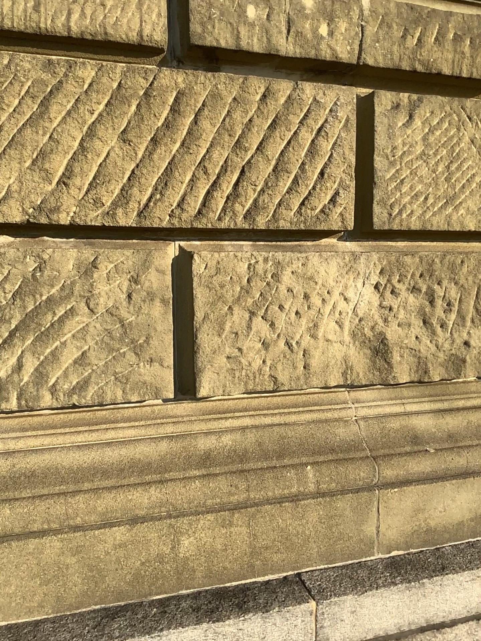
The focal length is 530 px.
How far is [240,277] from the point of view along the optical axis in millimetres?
1612

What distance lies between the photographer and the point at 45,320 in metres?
1.44

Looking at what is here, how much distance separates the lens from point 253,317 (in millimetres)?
1624

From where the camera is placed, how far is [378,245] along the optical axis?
5.86 ft

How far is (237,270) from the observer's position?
1612 mm

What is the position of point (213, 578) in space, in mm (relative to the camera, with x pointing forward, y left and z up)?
(1532, 76, -763)

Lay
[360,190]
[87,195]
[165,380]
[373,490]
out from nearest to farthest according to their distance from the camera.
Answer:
[87,195], [165,380], [373,490], [360,190]

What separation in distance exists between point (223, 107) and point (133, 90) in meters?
0.26

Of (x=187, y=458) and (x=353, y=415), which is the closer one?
(x=187, y=458)

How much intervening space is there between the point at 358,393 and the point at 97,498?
925 millimetres

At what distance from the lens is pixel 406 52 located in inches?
66.7

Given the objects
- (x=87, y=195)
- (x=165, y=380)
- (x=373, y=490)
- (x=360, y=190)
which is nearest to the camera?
(x=87, y=195)

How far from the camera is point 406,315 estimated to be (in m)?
1.78

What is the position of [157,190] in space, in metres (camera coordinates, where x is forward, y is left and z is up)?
(1.51, 0.23, 0.35)

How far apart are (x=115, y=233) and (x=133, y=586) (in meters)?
0.98

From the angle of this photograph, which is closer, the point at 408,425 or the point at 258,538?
the point at 258,538

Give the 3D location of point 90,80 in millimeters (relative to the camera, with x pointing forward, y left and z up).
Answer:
(1453, 408, 638)

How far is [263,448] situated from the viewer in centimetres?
166

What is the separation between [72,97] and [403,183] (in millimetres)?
1043

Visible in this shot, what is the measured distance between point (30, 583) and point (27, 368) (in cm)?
56

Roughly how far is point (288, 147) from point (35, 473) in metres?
1.18

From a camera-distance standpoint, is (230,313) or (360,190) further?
(360,190)

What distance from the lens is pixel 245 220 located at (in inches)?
62.5
